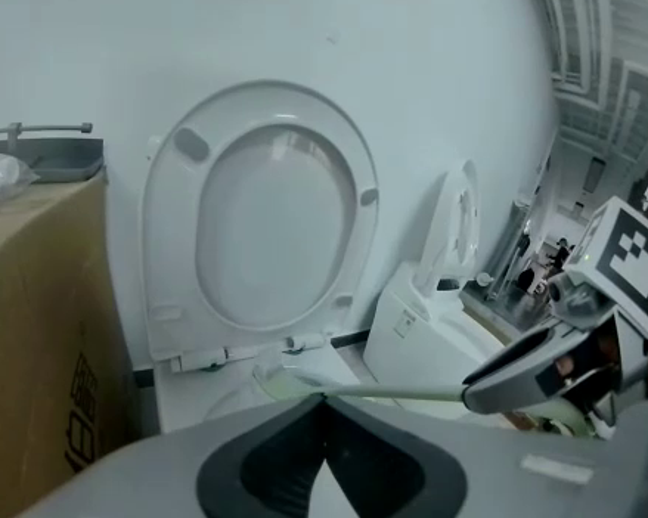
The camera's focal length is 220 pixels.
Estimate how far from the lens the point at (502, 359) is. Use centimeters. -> ~16.4 cm
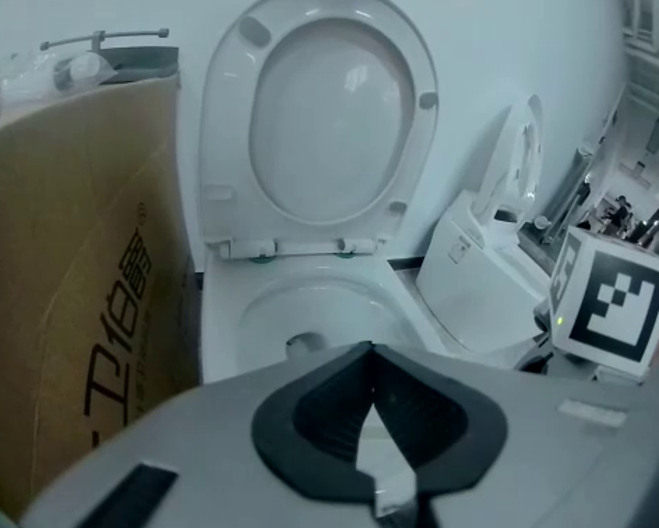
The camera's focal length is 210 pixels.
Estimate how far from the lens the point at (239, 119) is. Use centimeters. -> ~21.7 cm
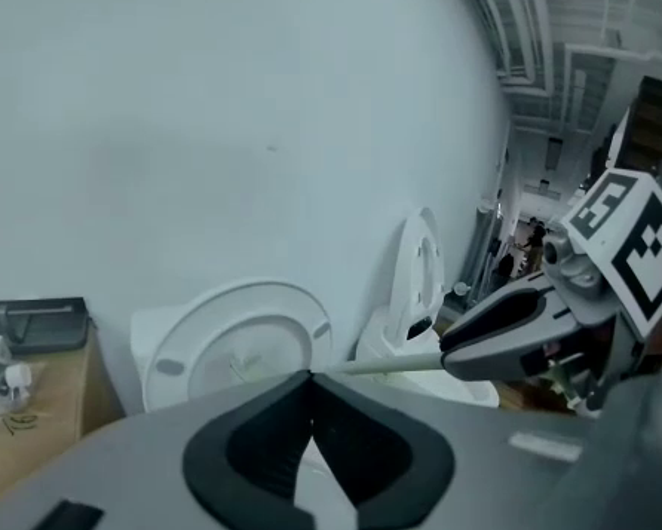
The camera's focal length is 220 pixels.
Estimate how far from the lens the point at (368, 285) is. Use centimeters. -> ~99.9 cm
